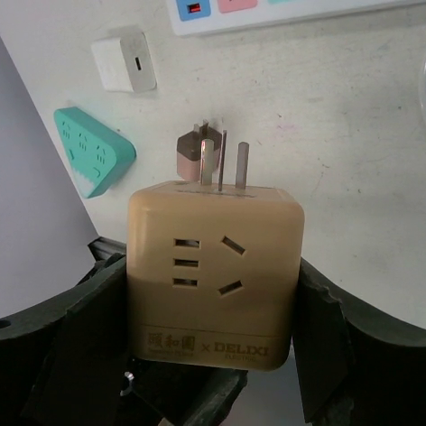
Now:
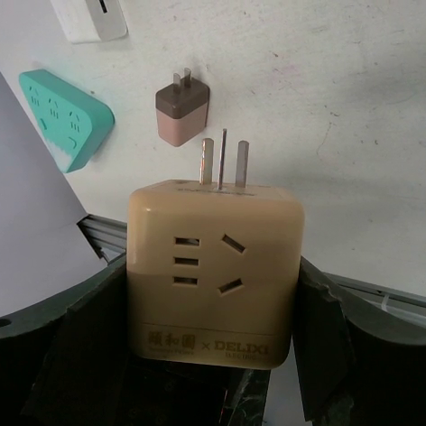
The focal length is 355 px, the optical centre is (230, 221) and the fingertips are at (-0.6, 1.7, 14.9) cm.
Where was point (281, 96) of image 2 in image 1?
[282, 148]
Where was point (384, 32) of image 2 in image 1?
[364, 108]
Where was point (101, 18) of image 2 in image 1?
[135, 74]
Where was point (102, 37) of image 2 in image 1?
[135, 89]
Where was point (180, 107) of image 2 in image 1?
[197, 151]
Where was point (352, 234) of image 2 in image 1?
[340, 267]
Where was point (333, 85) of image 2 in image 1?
[325, 143]
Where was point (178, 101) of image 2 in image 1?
[196, 146]
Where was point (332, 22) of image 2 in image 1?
[325, 95]
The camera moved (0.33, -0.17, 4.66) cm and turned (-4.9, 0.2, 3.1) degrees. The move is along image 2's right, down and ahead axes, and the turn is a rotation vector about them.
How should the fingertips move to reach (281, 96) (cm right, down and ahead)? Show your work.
Match in image 1: (282, 148)
Lens distortion: small
Without the rotation = (282, 148) rotated by (4.9, -0.2, -3.1) degrees = (277, 113)
Disparity in y = 113 - 96 = 17 px
Pixels from centre = 113 - 221 = -108 px
Depth = (focal length × move down - pixels from centre × move ahead) / disparity = (355 × (-0.17) - (-108) × 4.66) / 17 = (-60.35 - (-503.28)) / 17 = 442.93 / 17 = 26.1 cm
Right of the camera = (x - centre x) × depth / focal length = (281 - 230) × 26.1 / 355 = 3.7 cm
Down from the camera = (y - centre y) × depth / focal length = (96 - 221) × 26.1 / 355 = -9.2 cm
From the fingertips = (right, down, depth) - fingertips = (3.7, -9.2, 26.1) - (-0.6, 1.7, 14.9) = (4.3, -10.9, 11.2) cm
Between the fingers? no
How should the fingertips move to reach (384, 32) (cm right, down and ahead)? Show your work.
Match in image 1: (364, 108)
Lens distortion: small
Without the rotation = (364, 108) rotated by (4.9, -0.2, -3.1) degrees = (360, 66)
Disparity in y = 66 - 32 = 34 px
Pixels from centre = 66 - 221 = -155 px
Depth = (focal length × move down - pixels from centre × move ahead) / disparity = (355 × (-0.17) - (-155) × 4.66) / 34 = (-60.35 - (-722.3)) / 34 = 661.95 / 34 = 19.5 cm
Right of the camera ≈ 8.6 cm
Down from the camera ≈ -10.5 cm
From the fingertips = (right, down, depth) - fingertips = (8.6, -10.5, 19.5) - (-0.6, 1.7, 14.9) = (9.2, -12.2, 4.6) cm
Between the fingers? no
